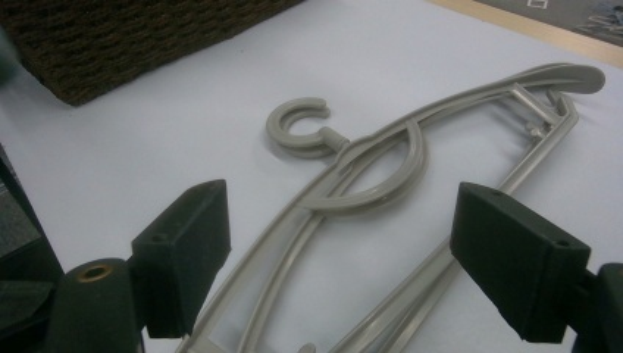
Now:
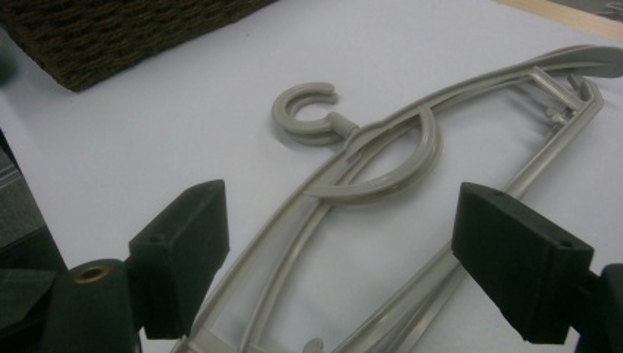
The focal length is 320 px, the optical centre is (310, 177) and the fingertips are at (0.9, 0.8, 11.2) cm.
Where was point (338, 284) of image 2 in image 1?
[330, 291]
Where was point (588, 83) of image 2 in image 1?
[564, 98]
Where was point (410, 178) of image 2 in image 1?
[399, 189]
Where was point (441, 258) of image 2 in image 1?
[429, 264]
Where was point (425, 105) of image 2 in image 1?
[412, 119]
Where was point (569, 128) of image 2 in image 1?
[547, 141]
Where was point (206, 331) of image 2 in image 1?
[204, 338]
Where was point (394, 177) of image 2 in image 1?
[384, 188]
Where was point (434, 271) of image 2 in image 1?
[421, 277]
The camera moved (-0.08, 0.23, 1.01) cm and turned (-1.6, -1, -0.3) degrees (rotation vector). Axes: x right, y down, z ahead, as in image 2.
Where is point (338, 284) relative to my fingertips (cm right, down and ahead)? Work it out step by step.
In image 1: (330, 291)
Lens distortion: small
With the camera's turn undone = (330, 291) rotated by (1.6, 1, 0.3) degrees = (335, 281)
Shift in x = 335 - 338 = -3 px, too small to triangulate
Depth by eye ≈ 18.6 cm
Right of the camera = (x - centre x) × depth / focal length = (338 - 310) × 18.6 / 320 = 1.6 cm
Down from the camera = (y - centre y) × depth / focal length = (284 - 177) × 18.6 / 320 = 6.2 cm
From the fingertips = (right, down, depth) - fingertips = (1.6, 6.2, 18.6) - (0.9, 0.8, 11.2) = (0.7, 5.4, 7.4) cm
Between the fingers? no
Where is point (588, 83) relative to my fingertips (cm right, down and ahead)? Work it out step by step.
In image 1: (564, 98)
Lens distortion: small
With the camera's turn undone = (564, 98) rotated by (1.6, 1, 0.3) degrees = (576, 89)
Shift in x = 576 - 588 = -12 px
Pixels from centre = 576 - 310 = 266 px
Depth = (focal length × move right - pixels from centre × move ahead) / shift = (320 × (-0.08) - 266 × 1.01) / (-12) = (-25.6 - 268.66) / (-12) = -294.26 / (-12) = 24.5 cm
Right of the camera ≈ 21.5 cm
Down from the camera ≈ -7.3 cm
From the fingertips = (right, down, depth) - fingertips = (21.5, -7.3, 24.5) - (0.9, 0.8, 11.2) = (20.6, -8.1, 13.3) cm
Between the fingers? no
